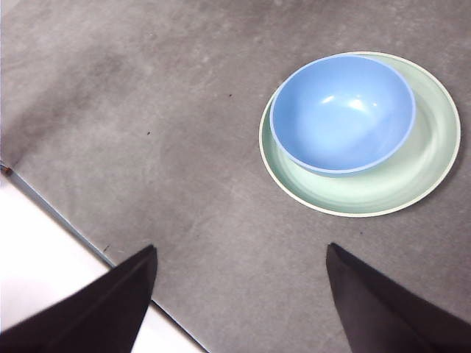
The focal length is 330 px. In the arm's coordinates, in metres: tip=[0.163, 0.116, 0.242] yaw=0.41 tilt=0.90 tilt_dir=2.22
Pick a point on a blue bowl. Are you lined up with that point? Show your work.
Blue bowl: pixel (342, 113)
Going straight down, the gripper lands at: (309, 315)
Error right in the image ≈ 0.060 m
Error up in the image ≈ 0.216 m
Image right, in the arm's axes = (cos(yaw), sin(yaw)) = (cos(0.41), sin(0.41)) = (0.917, 0.399)
Image up, in the arm's axes = (-sin(yaw), cos(yaw)) = (-0.399, 0.917)
Move = error right × image right + error up × image up = 0.060 × (0.917, 0.399) + 0.216 × (-0.399, 0.917) = (-0.031, 0.222) m
New position = tip + move = (0.163, 0.116) + (-0.031, 0.222) = (0.132, 0.338) m
Distance to move = √((-0.031)² + 0.222²) = 0.224 m
Lined up (within 0.02 m)? 0.224 ≥ 0.02, so no
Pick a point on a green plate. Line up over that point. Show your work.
Green plate: pixel (388, 187)
Going straight down, the gripper lands at: (309, 315)
Error right in the image ≈ 0.091 m
Error up in the image ≈ 0.117 m
Image right, in the arm's axes = (cos(yaw), sin(yaw)) = (cos(0.41), sin(0.41)) = (0.917, 0.399)
Image up, in the arm's axes = (-sin(yaw), cos(yaw)) = (-0.399, 0.917)
Move = error right × image right + error up × image up = 0.091 × (0.917, 0.399) + 0.117 × (-0.399, 0.917) = (0.037, 0.144) m
New position = tip + move = (0.163, 0.116) + (0.037, 0.144) = (0.200, 0.260) m
Distance to move = √(0.037² + 0.144²) = 0.149 m
Already lined up (within 0.02 m)? 0.149 ≥ 0.02, so no
